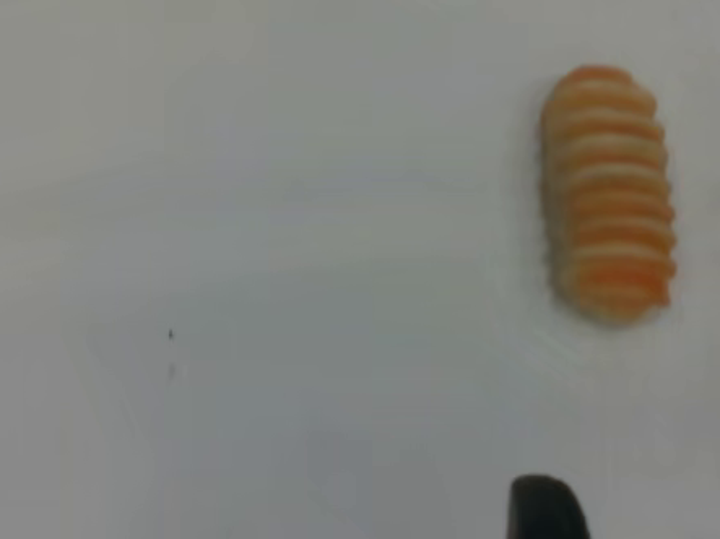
Looking through the camera, the spot at pixel <392, 335> is about 51.8 cm away.
The camera is separated from the striped bun at <607, 190> by 50.7 cm.
The vector from the spot at pixel <203, 239> to the striped bun at <607, 190> has a length of 21.6 cm.
The spot at pixel <631, 156> has a depth from the camera of 51.8 cm.
The z-distance from the camera to the spot at pixel <203, 239> is 54.8 cm.
The range from the camera to the spot at pixel <392, 280> is 53.3 cm.
